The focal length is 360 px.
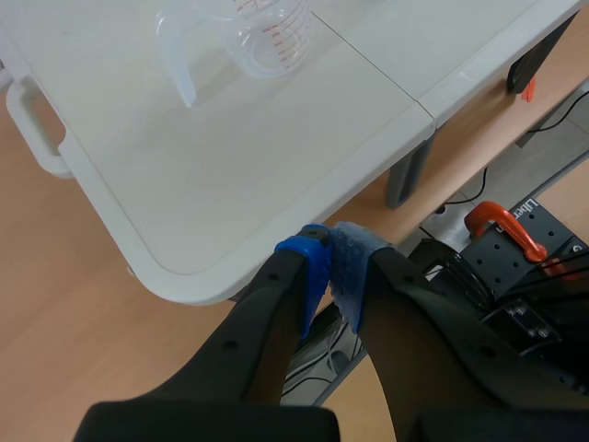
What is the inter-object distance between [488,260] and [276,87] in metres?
0.327

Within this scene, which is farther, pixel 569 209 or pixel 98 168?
pixel 569 209

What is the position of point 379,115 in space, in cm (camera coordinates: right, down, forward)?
(7.0, -9.6, 30.7)

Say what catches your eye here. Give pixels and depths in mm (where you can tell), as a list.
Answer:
- empty beaker (266, 38)
- orange clamp (511, 226): 442 mm

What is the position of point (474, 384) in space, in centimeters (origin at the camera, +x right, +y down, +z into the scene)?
(3.0, 2.7, 6.1)

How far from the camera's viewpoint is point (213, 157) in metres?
0.323

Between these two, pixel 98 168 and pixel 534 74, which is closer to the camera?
pixel 98 168

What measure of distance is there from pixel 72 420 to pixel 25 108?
411 mm

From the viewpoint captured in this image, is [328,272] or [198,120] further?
[198,120]

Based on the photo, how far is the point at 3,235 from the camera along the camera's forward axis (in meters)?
0.598

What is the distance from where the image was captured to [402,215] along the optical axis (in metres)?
0.499

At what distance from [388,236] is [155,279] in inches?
12.39

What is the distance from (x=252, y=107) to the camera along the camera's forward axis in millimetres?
331

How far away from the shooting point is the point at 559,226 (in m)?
0.444

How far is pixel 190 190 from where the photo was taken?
318mm

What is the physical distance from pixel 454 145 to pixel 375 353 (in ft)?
1.571

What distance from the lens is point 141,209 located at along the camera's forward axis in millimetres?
319

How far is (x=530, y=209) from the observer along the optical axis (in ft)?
1.492
